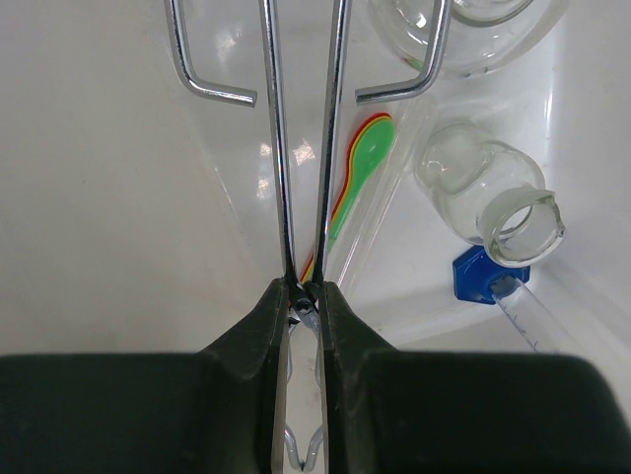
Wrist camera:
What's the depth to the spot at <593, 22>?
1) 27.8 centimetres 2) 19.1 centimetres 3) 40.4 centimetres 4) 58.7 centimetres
2
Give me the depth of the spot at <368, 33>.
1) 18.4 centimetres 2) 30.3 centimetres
1
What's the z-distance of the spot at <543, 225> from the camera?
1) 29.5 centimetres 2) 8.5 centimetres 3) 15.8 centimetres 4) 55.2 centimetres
3
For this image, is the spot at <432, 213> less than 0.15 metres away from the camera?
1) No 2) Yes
1
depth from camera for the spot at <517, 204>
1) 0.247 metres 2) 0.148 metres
2
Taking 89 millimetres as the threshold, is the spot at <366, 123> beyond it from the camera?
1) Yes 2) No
1
